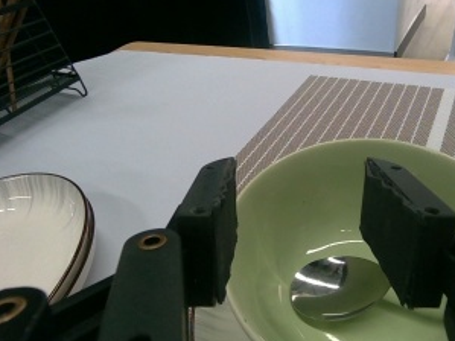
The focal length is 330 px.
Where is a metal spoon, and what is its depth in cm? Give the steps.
Pixel: (338, 285)
Endpoints: (335, 258), (343, 319)
Span in the image = sqrt((343 - 335)^2 + (319 - 258)^2) = 62 px
Real span: about 3.0 cm
Depth = focal length * real span / span in the image = 330 * 3.0 / 62 = 16.0 cm
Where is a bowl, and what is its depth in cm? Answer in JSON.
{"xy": [300, 200], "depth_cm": 18.4}
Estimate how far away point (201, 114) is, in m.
0.376
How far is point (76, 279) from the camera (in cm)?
18.7
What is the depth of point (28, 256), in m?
0.234
